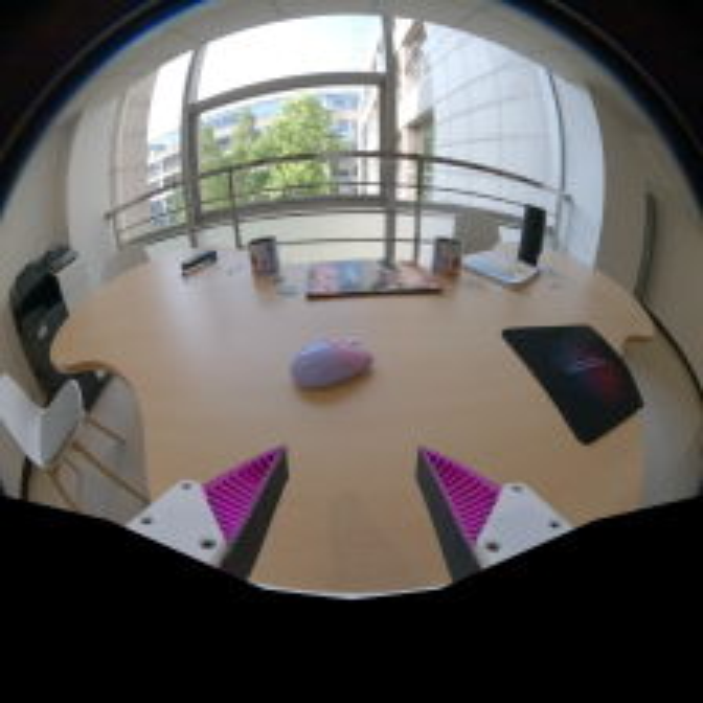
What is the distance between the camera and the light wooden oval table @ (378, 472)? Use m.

About 0.230 m from the camera.

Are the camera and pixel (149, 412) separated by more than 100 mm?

Yep

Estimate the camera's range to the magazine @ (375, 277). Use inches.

It's roughly 22.7 in from the lens.

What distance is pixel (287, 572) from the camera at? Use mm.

Approximately 151 mm.

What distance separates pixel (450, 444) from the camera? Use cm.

25.0 cm.

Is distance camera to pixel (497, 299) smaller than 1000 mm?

Yep

